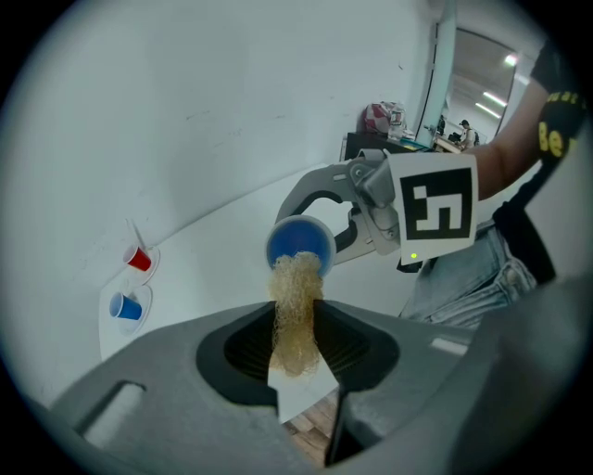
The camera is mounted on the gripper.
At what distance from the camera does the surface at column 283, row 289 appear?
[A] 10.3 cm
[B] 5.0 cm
A
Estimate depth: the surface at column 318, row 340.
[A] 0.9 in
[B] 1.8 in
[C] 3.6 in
C
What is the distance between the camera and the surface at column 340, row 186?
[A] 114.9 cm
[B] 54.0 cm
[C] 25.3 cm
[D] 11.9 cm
D
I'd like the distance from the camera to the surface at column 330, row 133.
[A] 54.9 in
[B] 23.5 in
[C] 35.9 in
B
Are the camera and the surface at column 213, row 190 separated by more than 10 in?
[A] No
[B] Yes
B
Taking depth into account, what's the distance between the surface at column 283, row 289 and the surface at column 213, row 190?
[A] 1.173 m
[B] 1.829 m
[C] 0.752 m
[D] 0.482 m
D
